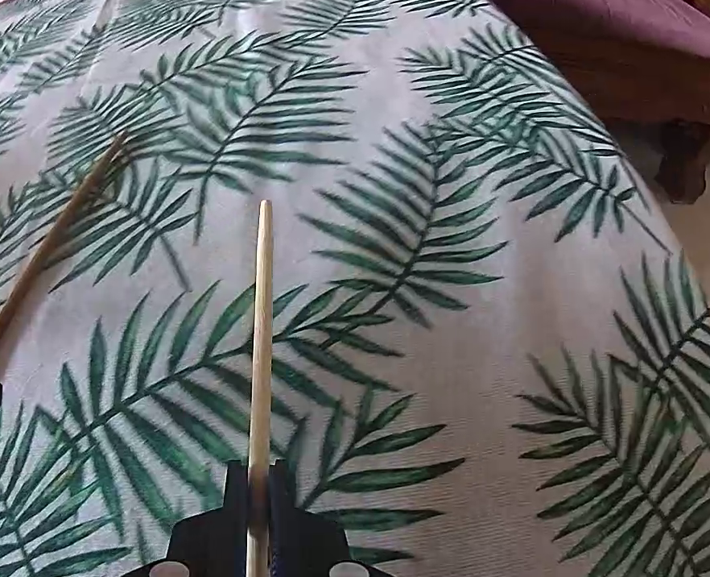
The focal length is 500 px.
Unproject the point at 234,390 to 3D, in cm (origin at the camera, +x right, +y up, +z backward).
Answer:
(-3.8, -3.2, -15.1)

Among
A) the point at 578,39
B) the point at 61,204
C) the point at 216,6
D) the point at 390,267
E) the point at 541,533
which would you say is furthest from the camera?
the point at 578,39

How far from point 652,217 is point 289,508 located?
8.12 inches

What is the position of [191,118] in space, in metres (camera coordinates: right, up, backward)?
(-0.080, 0.090, -0.238)

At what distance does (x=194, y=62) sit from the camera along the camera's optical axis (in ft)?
0.91

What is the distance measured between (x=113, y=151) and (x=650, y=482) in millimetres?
268

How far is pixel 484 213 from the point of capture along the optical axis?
198 mm

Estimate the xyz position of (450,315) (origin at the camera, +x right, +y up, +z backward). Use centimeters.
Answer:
(3.3, -0.9, -16.9)

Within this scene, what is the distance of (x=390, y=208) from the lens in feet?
0.65

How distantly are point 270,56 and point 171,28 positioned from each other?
0.10 m

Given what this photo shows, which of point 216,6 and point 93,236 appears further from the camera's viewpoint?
point 216,6

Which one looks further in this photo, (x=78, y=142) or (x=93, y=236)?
(x=78, y=142)

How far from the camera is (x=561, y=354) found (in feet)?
0.53

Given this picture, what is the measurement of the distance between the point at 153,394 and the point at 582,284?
0.530 ft

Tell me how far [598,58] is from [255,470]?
0.83 m

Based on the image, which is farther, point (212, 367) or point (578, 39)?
point (578, 39)

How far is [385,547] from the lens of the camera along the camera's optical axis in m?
0.12

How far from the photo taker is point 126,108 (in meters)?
0.25

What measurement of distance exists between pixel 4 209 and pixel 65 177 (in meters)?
0.04

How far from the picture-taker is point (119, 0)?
0.37 m

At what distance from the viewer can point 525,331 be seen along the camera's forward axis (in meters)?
0.17

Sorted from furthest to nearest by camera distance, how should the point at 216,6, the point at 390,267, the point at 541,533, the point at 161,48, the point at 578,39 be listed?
1. the point at 578,39
2. the point at 216,6
3. the point at 161,48
4. the point at 390,267
5. the point at 541,533

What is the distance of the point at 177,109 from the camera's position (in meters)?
0.24
